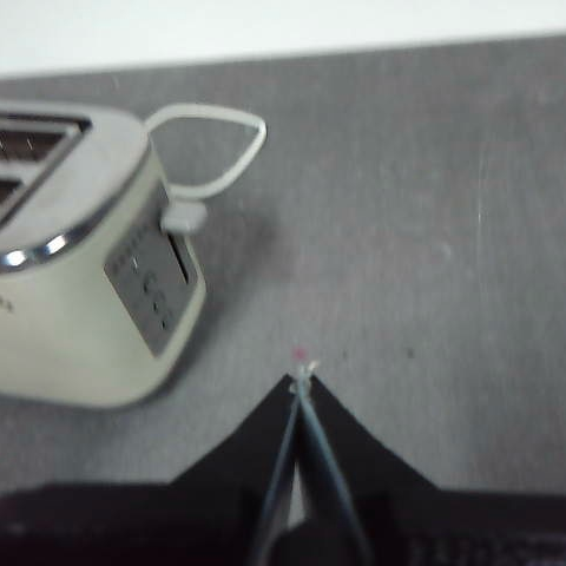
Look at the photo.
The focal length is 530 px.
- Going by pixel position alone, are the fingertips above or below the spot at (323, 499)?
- above
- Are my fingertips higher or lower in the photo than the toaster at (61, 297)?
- lower
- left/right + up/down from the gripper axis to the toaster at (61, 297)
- left 13.7 cm, down 4.4 cm
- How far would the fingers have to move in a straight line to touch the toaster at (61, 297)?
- 21.5 cm
